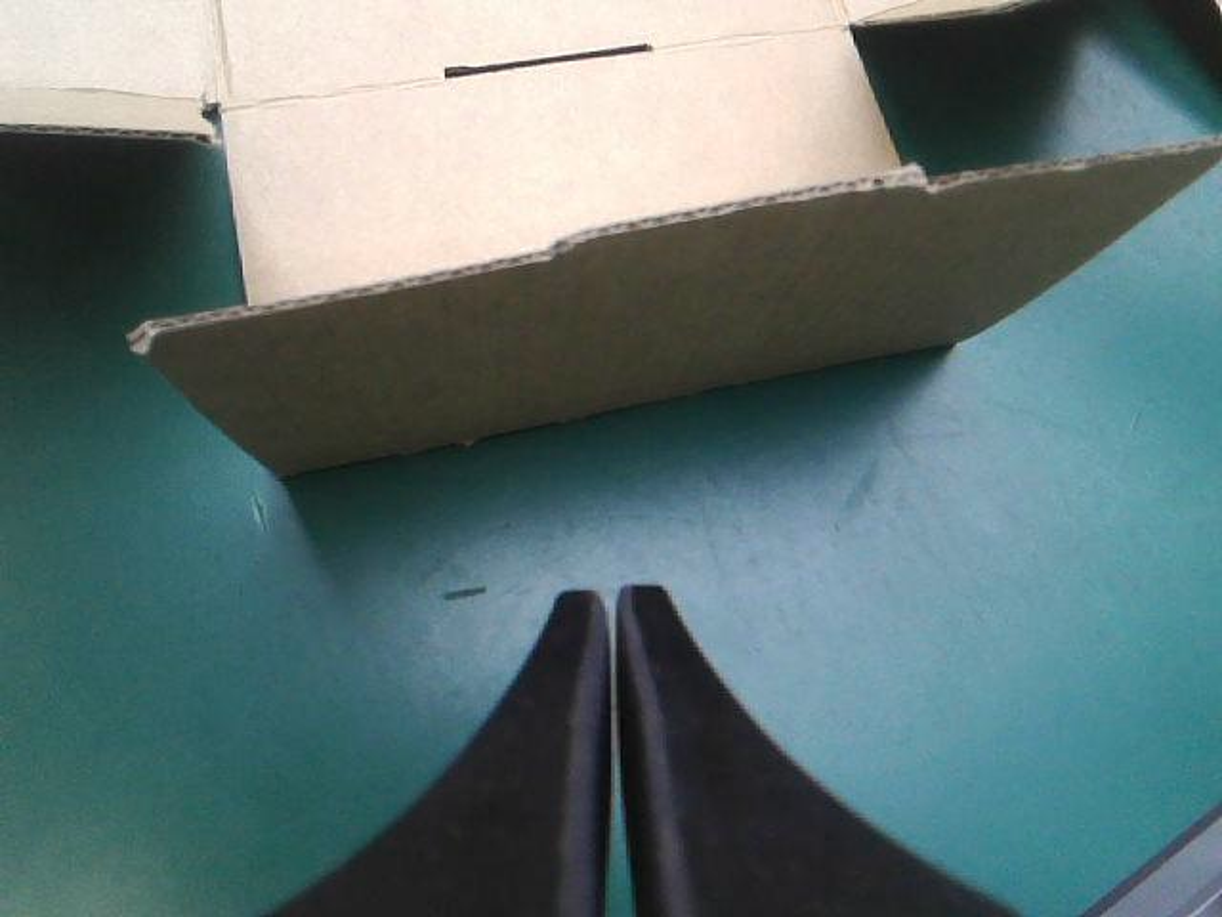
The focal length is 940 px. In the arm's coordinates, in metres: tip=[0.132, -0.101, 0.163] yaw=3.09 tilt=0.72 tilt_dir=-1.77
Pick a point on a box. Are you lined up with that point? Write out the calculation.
Box: pixel (575, 287)
Where the gripper would land if lowered straight down: (558, 700)
Gap right in the image ~ -0.003 m
Gap up in the image ~ 0.062 m
Image right, in the arm's axes = (cos(yaw), sin(yaw)) = (cos(3.09), sin(3.09)) = (-0.999, 0.052)
Image up, in the arm's axes = (-sin(yaw), cos(yaw)) = (-0.052, -0.999)
Move = gap right * image right + gap up * image up = -0.003 * (-0.999, 0.052) + 0.062 * (-0.052, -0.999) = (0.000, -0.062) m
New position = tip + move = (0.132, -0.101) + (0.000, -0.062) = (0.132, -0.163) m
Length of the move = sqrt(0.000**2 + (-0.062)**2) = 0.062 m
Lined up (within 0.02 m)? 0.062 >= 0.02, so no
